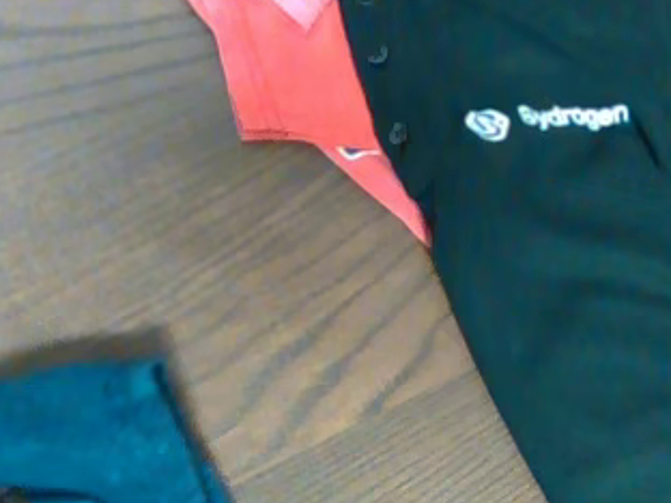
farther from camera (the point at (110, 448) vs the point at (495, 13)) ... the point at (495, 13)
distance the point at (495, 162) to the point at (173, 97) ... 16.5 cm
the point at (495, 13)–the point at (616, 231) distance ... 13.2 cm
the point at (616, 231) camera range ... 33.6 cm
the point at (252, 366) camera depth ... 31.8 cm
